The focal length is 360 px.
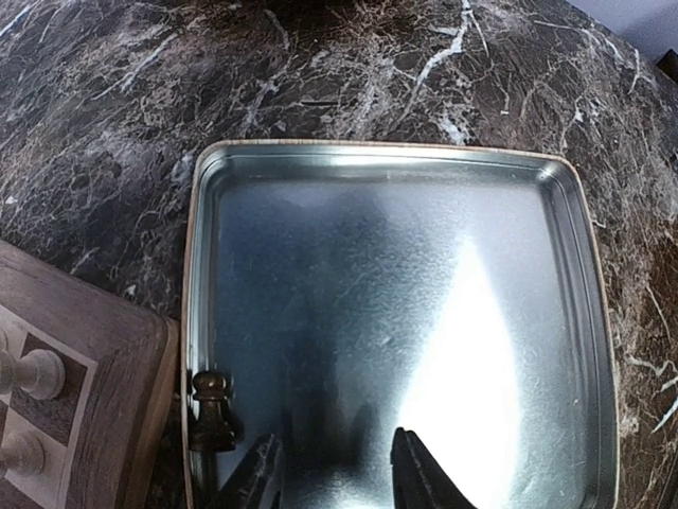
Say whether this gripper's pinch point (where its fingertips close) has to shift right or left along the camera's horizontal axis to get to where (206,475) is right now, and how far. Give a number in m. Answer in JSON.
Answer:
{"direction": "left", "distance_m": 0.046}

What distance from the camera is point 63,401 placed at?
9.1cm

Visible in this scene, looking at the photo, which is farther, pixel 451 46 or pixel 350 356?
pixel 451 46

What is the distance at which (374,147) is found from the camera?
0.139 meters

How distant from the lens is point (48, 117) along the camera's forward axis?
0.495 ft

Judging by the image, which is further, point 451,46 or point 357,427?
point 451,46

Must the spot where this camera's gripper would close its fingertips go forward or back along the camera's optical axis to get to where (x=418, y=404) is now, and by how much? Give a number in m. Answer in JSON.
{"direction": "forward", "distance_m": 0.029}

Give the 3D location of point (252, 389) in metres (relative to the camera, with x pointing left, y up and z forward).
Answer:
(0.027, -0.047, 0.120)

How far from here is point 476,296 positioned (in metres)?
0.135

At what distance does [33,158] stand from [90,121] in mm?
39

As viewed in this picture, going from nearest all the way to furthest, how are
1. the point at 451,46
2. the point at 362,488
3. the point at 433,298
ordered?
the point at 362,488
the point at 433,298
the point at 451,46

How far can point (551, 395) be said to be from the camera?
12.4 cm

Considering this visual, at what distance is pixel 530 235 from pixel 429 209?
0.049 meters

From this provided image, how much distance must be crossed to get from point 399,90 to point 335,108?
1.38 inches

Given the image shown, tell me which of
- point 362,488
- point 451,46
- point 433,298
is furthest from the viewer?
point 451,46

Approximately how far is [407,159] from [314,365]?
8.8 cm

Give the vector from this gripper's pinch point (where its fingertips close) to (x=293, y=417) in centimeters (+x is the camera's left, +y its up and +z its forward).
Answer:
(1.5, -0.2, 2.6)

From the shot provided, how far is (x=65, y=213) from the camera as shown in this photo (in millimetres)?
136

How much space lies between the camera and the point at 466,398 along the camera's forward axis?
0.123 metres

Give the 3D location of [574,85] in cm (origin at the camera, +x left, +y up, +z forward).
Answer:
(-15.7, 10.9, 18.0)

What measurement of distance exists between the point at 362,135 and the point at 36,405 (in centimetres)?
16.9

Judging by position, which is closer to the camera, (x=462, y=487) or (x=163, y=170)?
(x=462, y=487)

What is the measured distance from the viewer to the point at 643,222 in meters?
0.153

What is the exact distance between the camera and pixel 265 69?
163 millimetres

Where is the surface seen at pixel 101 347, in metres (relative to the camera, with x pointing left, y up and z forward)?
(0.073, -0.029, 0.098)

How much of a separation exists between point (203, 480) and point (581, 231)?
0.185m

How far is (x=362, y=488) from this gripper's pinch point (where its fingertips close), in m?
0.036
